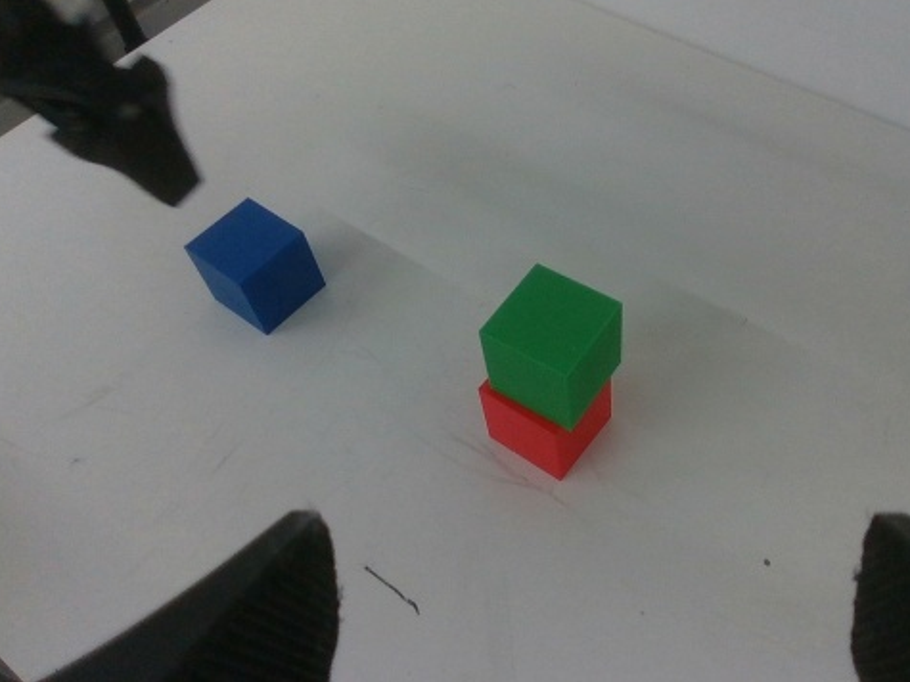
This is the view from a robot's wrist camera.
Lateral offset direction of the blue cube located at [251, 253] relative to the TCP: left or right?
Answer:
left
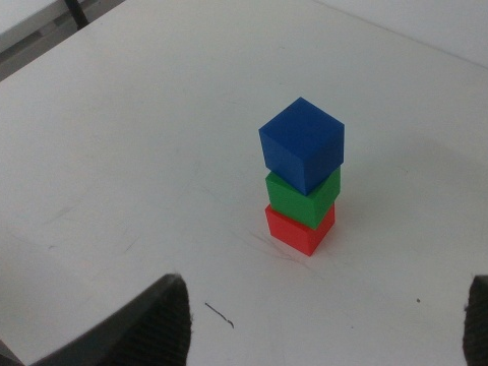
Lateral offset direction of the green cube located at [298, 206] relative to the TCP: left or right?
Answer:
left
